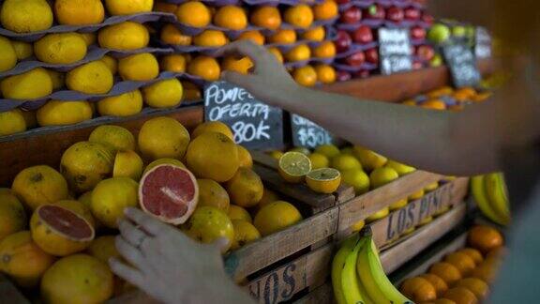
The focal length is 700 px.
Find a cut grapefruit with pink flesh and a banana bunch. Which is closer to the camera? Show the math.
Cut grapefruit with pink flesh: pixel (169, 193), depth ~ 119.5 cm
Banana bunch: pixel (492, 197), depth ~ 187.2 cm
Depths: 119.5 < 187.2
Closer: cut grapefruit with pink flesh
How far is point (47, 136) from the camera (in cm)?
140.2
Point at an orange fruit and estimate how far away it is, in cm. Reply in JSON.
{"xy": [276, 218], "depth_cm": 131.6}
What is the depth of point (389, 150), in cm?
123.3
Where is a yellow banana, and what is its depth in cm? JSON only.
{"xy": [498, 195], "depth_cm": 186.7}
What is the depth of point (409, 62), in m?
2.331
